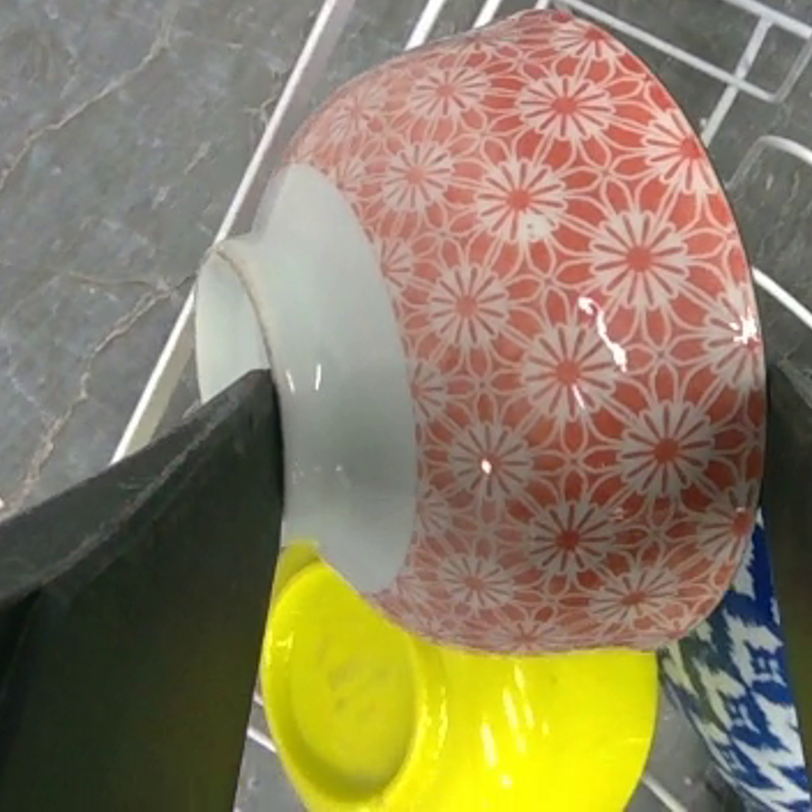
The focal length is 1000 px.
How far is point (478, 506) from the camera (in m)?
0.130
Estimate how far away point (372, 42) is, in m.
0.328
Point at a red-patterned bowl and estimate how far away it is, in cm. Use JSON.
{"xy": [483, 280], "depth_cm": 12.8}
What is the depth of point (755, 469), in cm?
13.6
